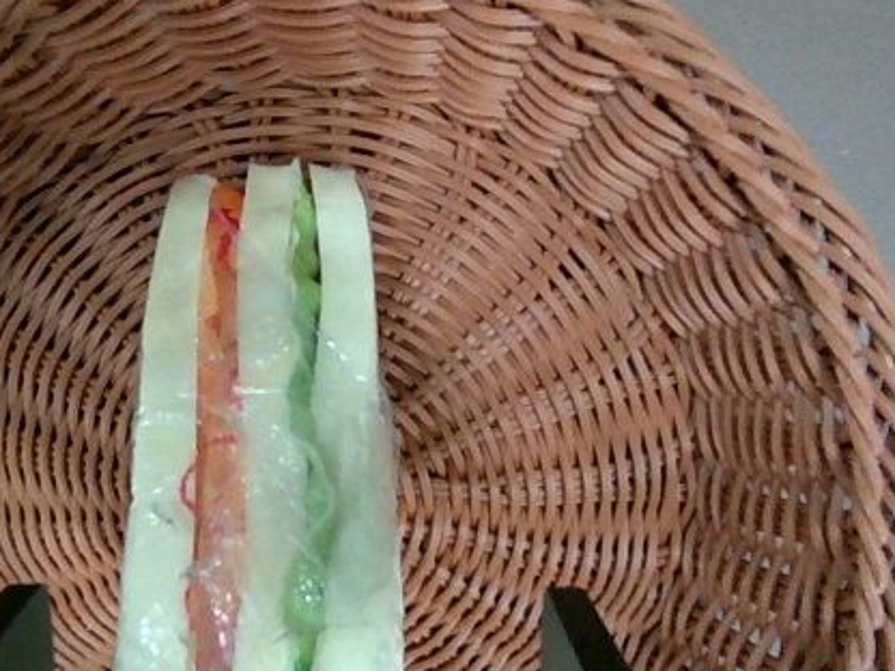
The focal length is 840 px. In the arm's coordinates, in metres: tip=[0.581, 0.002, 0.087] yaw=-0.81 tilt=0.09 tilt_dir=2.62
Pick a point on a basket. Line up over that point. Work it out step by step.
Basket: at (648, 373)
Going straight down, the gripper lands at: (303, 598)
Error right in the image ≈ 0.083 m
Error up in the image ≈ 0.028 m
Image right, in the arm's axes = (cos(yaw), sin(yaw)) = (cos(-0.81), sin(-0.81)) = (0.689, -0.724)
Image up, in the arm's axes = (-sin(yaw), cos(yaw)) = (0.724, 0.689)
Move = error right × image right + error up × image up = 0.083 × (0.689, -0.724) + 0.028 × (0.724, 0.689) = (0.077, -0.041) m
New position = tip + move = (0.581, 0.002) + (0.077, -0.041) = (0.658, -0.039) m
Length of the move = √(0.077² + (-0.041)²) = 0.087 m
Lined up before the move (within 0.02 m)? 0.087 ≥ 0.02, so no
